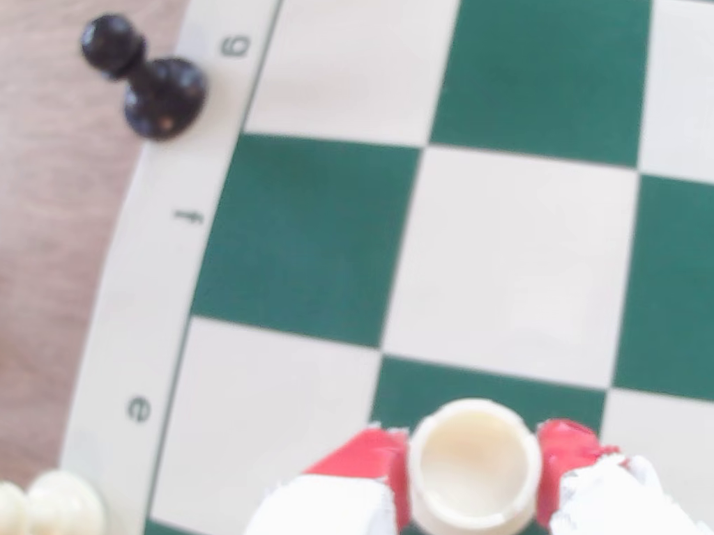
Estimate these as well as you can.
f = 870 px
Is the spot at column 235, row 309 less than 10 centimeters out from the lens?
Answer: no
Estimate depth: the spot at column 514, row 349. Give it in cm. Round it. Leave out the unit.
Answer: 13
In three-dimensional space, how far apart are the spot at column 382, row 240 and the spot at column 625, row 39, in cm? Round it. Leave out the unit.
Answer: 6
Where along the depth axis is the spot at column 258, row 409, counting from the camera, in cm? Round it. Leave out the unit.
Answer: 14
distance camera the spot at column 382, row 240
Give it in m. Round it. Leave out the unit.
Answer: 0.15
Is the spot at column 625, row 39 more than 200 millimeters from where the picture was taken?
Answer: no
